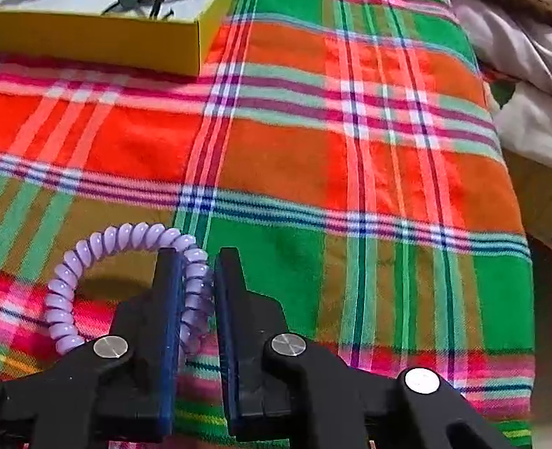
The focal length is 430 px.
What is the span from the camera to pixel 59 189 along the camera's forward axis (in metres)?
0.16

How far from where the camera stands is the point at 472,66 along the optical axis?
0.811 feet

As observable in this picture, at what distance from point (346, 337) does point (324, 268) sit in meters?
0.03

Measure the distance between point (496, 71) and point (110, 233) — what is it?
1.528ft

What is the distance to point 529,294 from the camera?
156mm

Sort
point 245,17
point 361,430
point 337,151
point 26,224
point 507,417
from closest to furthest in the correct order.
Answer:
point 361,430
point 507,417
point 26,224
point 337,151
point 245,17

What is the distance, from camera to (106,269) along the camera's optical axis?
0.481ft

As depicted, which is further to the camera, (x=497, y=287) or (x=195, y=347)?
(x=497, y=287)

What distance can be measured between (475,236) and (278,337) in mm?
120

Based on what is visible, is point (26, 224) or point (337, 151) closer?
point (26, 224)

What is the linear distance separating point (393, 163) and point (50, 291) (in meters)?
0.15

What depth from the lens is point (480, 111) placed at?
21.7 cm

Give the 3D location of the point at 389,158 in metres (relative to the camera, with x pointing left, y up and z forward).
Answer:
(-0.052, 0.028, 0.189)

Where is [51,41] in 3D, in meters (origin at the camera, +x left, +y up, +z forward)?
(0.120, 0.097, 0.195)

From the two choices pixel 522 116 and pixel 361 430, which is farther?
pixel 522 116

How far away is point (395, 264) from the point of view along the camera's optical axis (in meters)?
0.16

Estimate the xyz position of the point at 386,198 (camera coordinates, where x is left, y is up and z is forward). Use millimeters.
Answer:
(-46, 10, 176)

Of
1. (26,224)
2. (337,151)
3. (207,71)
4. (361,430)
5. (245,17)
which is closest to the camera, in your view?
(361,430)

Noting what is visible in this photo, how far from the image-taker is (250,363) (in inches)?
3.25

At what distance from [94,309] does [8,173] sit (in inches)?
3.03

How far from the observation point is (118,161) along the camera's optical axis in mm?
172

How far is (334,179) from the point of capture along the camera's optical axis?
17.7cm

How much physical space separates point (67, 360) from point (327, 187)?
0.410ft
